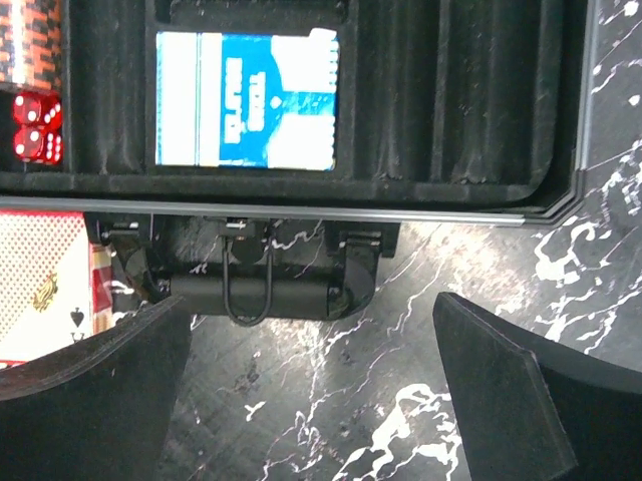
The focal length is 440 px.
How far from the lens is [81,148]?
23.6cm

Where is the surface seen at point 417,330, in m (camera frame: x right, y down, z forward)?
(0.057, 0.053, 0.257)

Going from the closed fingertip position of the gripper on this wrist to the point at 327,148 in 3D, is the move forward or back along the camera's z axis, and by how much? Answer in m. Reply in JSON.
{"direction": "forward", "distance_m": 0.069}

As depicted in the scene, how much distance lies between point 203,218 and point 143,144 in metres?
0.05

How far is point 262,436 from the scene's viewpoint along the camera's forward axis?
26.8 cm

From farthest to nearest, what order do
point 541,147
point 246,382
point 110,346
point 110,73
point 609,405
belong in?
1. point 246,382
2. point 110,73
3. point 541,147
4. point 110,346
5. point 609,405

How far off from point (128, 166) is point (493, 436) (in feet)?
0.74

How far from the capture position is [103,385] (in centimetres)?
8.8

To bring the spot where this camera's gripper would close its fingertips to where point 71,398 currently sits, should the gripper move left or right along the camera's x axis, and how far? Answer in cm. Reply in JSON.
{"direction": "left", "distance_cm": 4.2}

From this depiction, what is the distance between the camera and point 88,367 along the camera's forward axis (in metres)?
0.08

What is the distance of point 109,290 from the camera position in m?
0.26

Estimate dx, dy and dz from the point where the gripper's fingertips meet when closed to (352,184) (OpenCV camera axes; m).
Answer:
(0.018, -0.047, 0.061)

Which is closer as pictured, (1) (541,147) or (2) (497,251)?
(1) (541,147)

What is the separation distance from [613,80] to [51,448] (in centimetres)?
29.4

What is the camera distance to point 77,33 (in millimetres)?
230

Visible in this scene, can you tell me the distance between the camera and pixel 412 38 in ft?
0.75

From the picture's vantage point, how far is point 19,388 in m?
0.07

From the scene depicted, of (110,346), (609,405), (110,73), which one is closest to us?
(609,405)

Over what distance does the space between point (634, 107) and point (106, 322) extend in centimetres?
32.7

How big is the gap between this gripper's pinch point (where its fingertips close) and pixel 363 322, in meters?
0.12

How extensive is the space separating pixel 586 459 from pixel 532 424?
0.02 m

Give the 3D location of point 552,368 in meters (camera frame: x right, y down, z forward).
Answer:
(0.043, 0.024, 0.079)

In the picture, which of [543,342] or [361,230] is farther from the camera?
[361,230]

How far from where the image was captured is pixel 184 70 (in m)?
0.22

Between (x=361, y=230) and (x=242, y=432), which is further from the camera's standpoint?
(x=242, y=432)

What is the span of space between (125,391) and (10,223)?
0.20 m

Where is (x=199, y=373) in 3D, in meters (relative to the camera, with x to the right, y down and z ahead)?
(-0.075, 0.082, 0.266)
